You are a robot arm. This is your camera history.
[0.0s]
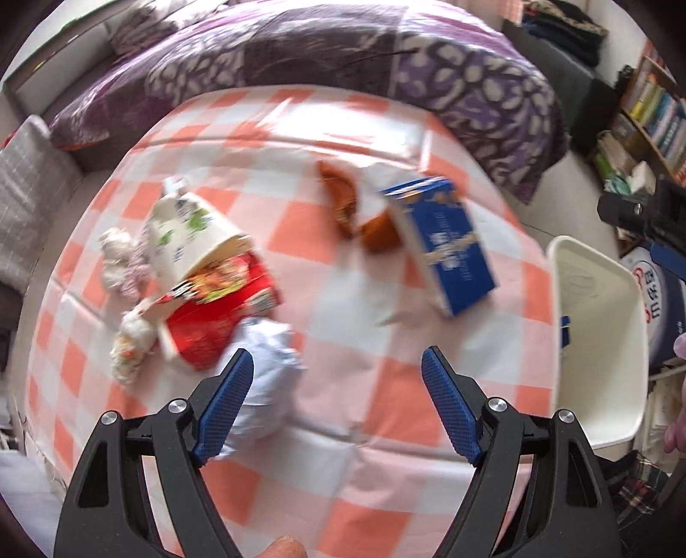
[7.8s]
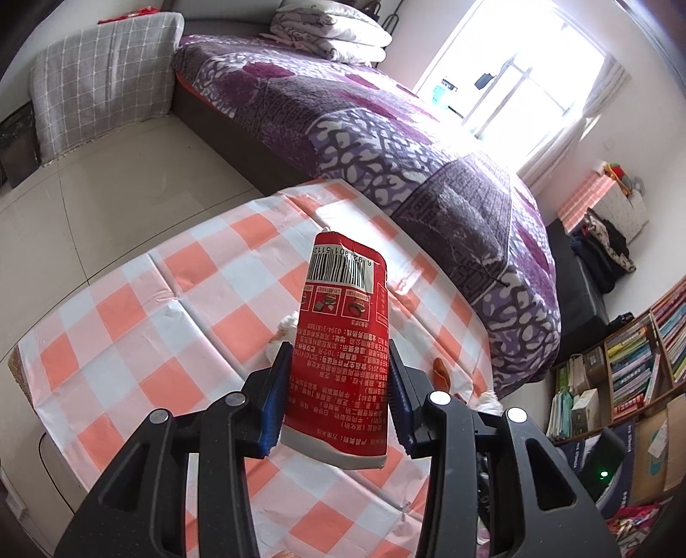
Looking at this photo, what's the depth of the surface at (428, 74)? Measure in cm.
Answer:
177.8
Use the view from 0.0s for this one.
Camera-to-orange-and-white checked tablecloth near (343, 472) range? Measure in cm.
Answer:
14.7
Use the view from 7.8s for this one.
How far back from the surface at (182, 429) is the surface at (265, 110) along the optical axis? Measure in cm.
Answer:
51.5
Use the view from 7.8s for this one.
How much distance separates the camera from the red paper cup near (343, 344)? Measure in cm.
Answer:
9.7
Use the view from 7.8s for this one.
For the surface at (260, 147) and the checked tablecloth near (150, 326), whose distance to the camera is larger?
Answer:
surface at (260, 147)
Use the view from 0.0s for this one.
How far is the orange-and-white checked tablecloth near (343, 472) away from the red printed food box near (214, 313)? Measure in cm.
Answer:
13.6
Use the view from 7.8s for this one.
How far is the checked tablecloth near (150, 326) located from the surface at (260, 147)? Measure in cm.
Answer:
60.0
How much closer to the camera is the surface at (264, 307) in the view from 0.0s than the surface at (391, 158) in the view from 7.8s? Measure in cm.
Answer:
36.2
